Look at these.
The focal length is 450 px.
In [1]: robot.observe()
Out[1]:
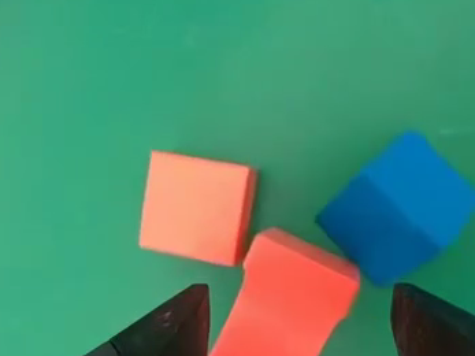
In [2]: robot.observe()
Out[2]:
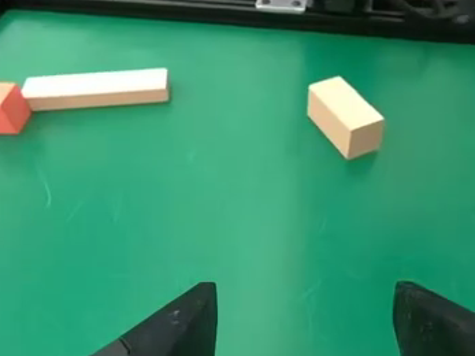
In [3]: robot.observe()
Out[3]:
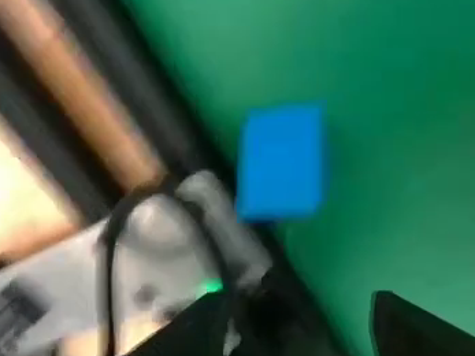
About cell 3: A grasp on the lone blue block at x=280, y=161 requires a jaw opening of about 3.0 cm.
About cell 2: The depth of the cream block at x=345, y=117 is 31.7 cm.
